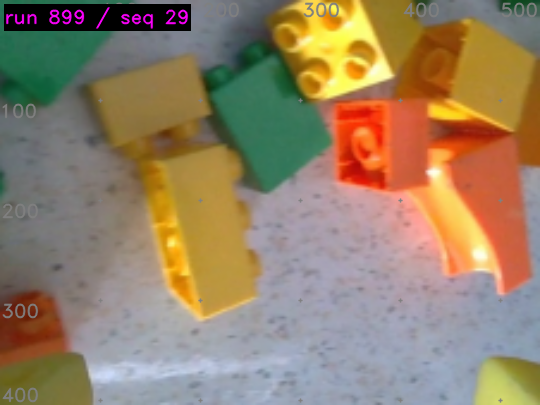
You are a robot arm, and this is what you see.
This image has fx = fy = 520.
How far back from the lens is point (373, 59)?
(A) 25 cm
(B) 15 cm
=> B
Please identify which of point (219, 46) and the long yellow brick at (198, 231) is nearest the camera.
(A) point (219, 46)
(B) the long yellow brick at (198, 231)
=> B
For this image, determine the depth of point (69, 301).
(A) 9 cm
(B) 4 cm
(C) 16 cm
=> C
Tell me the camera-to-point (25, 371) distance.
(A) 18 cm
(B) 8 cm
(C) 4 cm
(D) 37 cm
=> B
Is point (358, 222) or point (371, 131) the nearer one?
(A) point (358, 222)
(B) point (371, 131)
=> B
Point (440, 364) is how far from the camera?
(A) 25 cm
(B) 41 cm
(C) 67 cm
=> A
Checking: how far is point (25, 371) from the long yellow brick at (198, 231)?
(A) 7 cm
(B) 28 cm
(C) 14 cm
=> A
